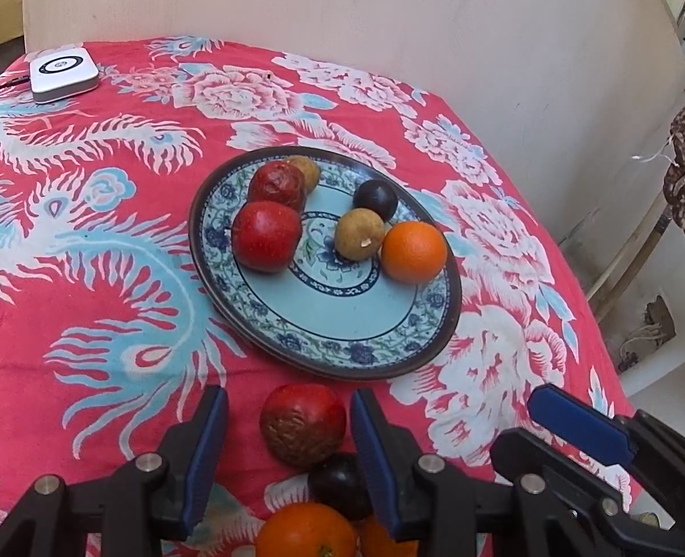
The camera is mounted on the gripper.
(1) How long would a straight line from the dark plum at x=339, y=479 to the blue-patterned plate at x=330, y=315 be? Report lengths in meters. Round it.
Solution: About 0.08 meters.
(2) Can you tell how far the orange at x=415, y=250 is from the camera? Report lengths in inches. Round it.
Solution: About 7 inches.
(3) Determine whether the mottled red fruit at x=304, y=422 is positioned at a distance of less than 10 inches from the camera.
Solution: Yes.
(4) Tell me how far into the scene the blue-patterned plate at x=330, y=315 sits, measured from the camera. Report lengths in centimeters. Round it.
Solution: About 16 centimeters.
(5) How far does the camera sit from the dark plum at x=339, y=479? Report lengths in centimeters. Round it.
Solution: About 11 centimeters.
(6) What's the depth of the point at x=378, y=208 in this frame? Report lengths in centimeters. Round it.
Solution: About 19 centimeters.
